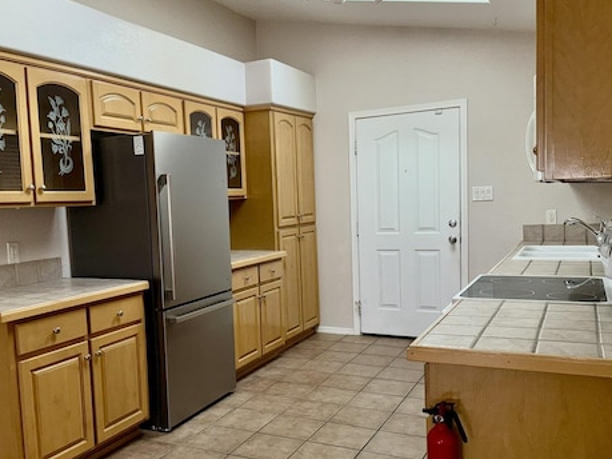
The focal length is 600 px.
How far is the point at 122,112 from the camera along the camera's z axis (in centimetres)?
334

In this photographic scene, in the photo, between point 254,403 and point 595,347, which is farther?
point 254,403

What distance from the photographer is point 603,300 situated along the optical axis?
216 centimetres

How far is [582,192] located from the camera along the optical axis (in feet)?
15.0

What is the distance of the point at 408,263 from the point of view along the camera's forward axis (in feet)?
16.8

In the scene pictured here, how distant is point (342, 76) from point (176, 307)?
2812 millimetres

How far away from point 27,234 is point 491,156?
134 inches

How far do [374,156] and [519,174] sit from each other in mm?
1144

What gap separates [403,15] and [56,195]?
2.87m

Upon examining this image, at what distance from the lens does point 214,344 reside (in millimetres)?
3579

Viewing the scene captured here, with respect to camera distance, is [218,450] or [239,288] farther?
[239,288]

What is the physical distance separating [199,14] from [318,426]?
319cm

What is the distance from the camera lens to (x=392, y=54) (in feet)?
16.6

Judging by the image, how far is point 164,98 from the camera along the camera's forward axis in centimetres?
373

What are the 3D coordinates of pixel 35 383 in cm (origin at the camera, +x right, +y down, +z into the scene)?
(-114, 65, 244)

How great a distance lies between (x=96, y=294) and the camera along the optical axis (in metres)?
2.76

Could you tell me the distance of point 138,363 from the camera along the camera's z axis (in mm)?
3074

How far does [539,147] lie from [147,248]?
2.22 meters

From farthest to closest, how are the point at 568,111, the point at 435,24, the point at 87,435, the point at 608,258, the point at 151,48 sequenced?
the point at 435,24, the point at 151,48, the point at 87,435, the point at 608,258, the point at 568,111

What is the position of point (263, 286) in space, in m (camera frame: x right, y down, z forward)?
(-0.31, 0.42, 4.39)

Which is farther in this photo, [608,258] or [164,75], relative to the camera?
[164,75]

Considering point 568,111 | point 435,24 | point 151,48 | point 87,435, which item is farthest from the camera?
point 435,24

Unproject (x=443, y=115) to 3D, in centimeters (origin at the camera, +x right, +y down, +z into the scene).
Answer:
(108, -89, 493)
